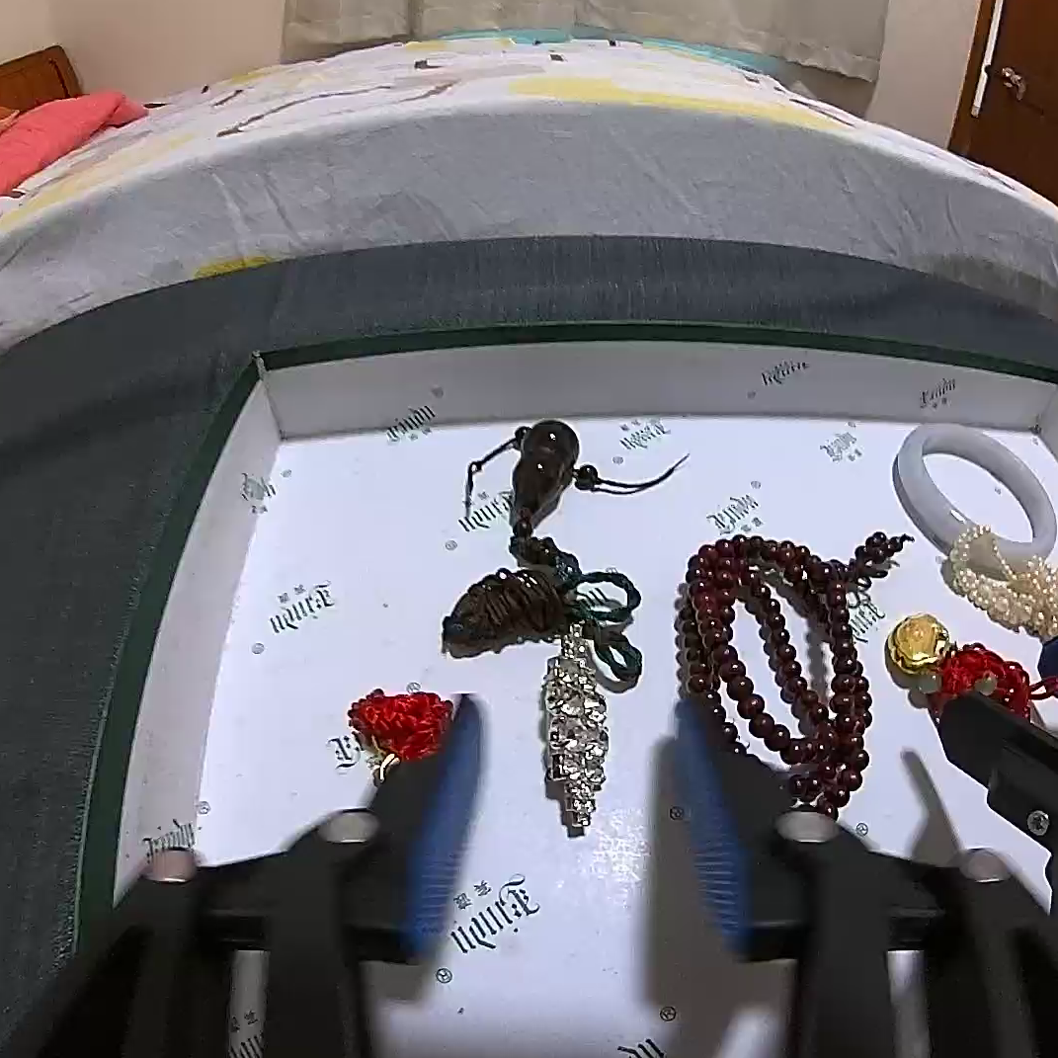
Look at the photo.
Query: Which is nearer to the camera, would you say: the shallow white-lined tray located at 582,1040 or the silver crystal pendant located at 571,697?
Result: shallow white-lined tray
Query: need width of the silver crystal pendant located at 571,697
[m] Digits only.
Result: 0.013
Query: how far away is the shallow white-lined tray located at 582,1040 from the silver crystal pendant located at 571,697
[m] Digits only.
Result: 0.073
